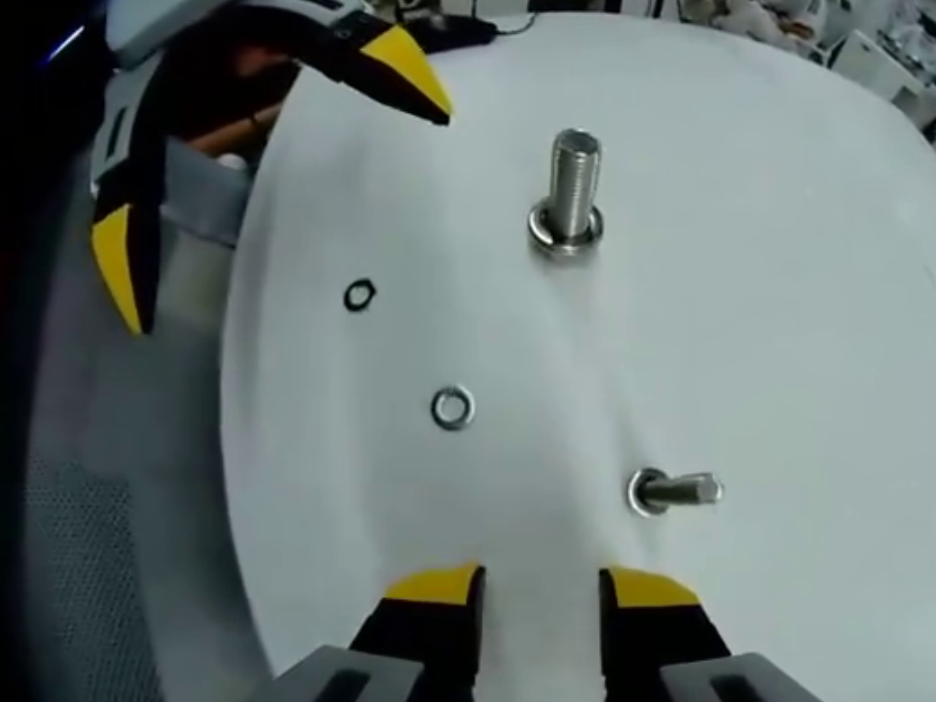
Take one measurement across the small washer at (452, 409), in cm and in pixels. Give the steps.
Actual size ~ 2.0 cm
Opposite edges: (452, 386), (452, 431)
Size in the image = 431 - 386 = 45 px
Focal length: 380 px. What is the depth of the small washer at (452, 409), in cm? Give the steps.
Depth = focal length * actual size / size in the image = 380 * 2.0 / 45 = 16.9 cm
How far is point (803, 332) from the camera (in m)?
0.171
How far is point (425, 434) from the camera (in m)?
0.160
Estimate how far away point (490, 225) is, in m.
0.185
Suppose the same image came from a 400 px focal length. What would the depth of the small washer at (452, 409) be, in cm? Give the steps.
Depth = focal length * actual size / size in the image = 400 * 2.0 / 45 = 17.8 cm
